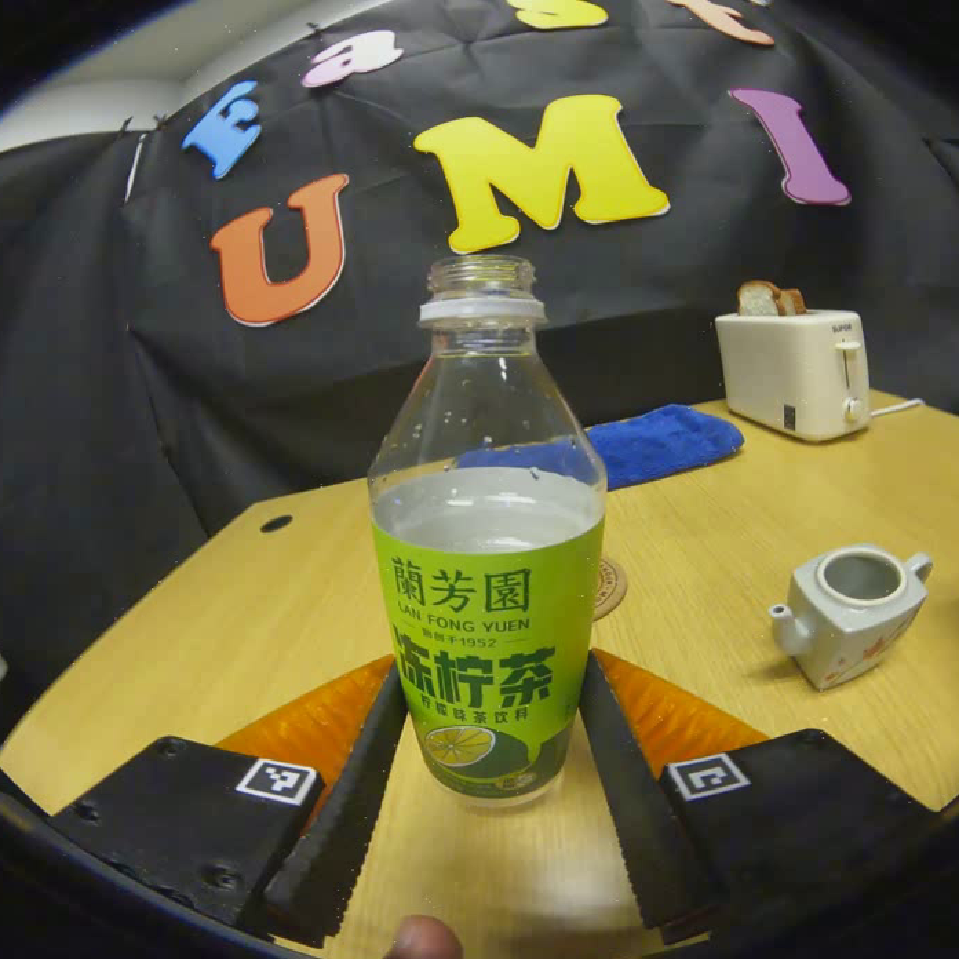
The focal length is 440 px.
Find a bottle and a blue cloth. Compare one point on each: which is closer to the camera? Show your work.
Bottle: at (484, 482), depth ≈ 9.2 cm
Blue cloth: at (668, 441), depth ≈ 44.7 cm
Compare the depths: 9.2 < 44.7
Closer: bottle
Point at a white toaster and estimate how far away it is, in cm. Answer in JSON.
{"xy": [791, 354], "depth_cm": 35.2}
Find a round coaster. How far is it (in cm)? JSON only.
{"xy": [613, 579], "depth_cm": 27.5}
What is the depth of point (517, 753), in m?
0.108
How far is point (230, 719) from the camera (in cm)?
20.8
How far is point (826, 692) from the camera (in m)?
0.135
